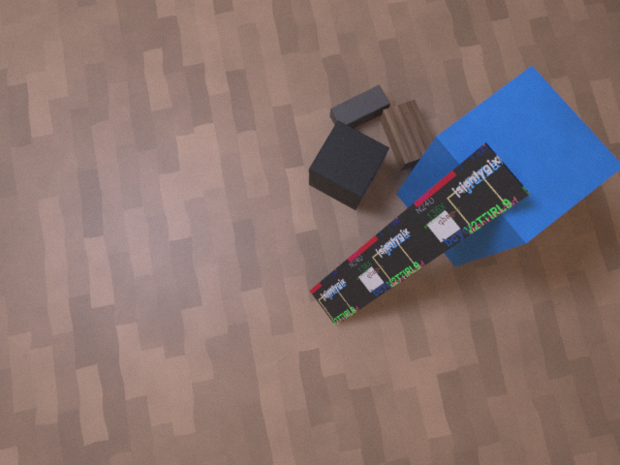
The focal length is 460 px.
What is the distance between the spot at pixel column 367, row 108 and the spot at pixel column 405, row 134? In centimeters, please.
4.6 cm
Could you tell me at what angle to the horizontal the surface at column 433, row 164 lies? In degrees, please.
90°
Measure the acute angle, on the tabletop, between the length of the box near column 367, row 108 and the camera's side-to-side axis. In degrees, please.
27°
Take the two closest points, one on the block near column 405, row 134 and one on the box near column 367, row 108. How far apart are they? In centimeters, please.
0.4 cm
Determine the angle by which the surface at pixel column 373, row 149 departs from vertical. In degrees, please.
90°
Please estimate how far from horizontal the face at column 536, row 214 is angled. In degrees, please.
0°
